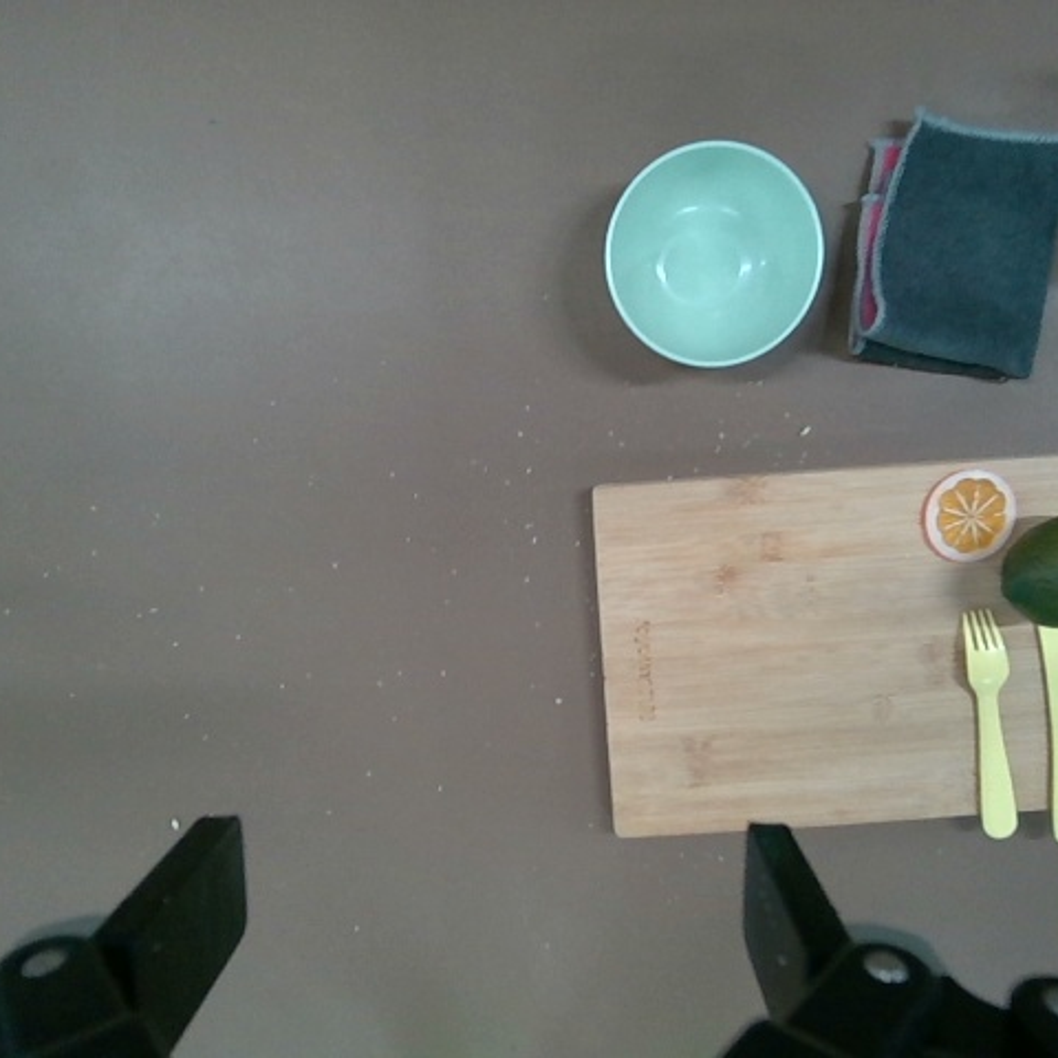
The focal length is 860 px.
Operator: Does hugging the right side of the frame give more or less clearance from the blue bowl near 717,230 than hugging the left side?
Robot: Less.
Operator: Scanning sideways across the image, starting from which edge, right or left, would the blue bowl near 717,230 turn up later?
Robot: Left.
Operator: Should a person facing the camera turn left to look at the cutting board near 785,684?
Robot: Yes.
